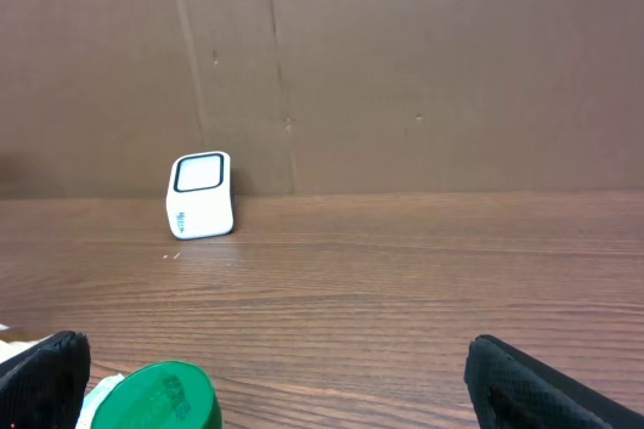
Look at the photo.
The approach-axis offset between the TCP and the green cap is 81mm.
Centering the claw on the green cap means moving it 65mm to the left and 114mm down.
